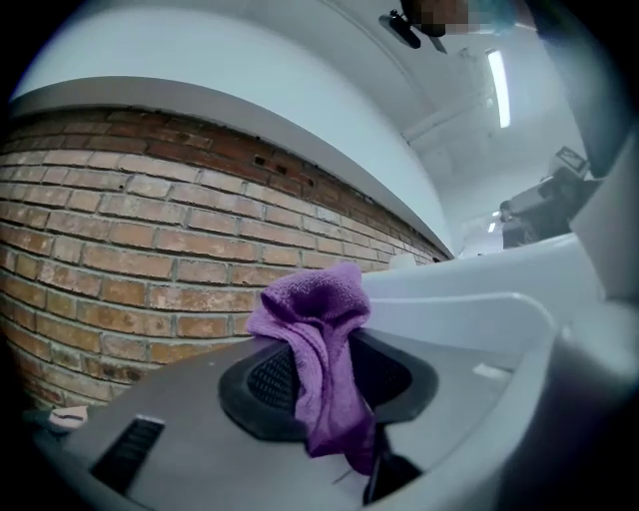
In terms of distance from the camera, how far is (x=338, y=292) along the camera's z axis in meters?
0.10

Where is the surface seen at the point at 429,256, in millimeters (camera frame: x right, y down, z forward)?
(1132, 29, 1394)

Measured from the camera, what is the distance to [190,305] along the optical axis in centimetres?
24.7

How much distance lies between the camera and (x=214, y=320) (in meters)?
0.27

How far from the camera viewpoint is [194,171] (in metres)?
0.29

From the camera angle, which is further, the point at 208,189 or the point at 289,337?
the point at 208,189

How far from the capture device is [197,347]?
0.762 ft

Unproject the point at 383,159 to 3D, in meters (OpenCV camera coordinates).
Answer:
(0.337, -0.518, 0.711)

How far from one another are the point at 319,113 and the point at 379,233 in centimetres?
61.3

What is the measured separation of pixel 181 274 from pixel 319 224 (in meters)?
0.42

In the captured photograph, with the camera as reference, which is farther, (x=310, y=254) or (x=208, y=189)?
(x=310, y=254)

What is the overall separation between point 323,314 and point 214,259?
318 millimetres

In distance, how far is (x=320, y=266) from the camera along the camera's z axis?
1.583 feet

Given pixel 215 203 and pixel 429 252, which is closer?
pixel 215 203

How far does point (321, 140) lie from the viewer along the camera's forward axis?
40.3 centimetres

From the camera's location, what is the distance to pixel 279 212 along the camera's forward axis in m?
0.43

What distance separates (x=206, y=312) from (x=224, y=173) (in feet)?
1.16

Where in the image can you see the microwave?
[480, 290]

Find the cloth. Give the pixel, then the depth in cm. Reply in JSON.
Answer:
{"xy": [322, 343], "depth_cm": 8.6}
